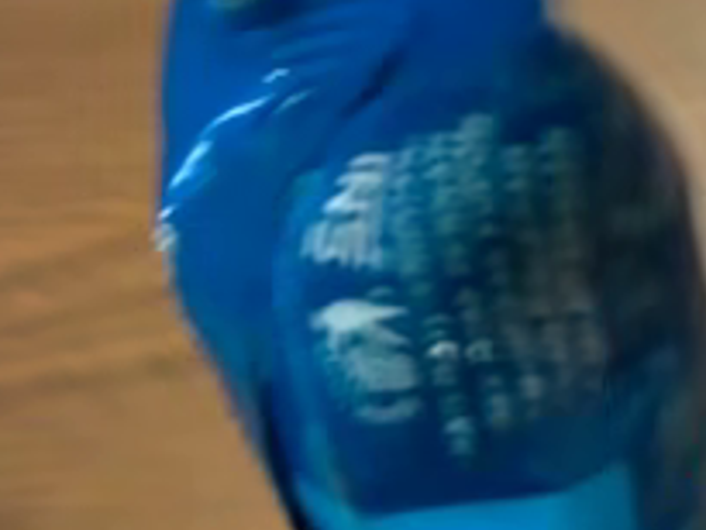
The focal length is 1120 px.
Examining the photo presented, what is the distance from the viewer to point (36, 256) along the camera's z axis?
0.391 metres

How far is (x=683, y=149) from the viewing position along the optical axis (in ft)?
1.006

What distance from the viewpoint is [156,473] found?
14.39 inches

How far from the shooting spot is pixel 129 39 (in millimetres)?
385

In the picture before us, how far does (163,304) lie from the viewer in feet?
1.214

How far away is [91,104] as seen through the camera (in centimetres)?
38.9

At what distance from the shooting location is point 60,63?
395 millimetres
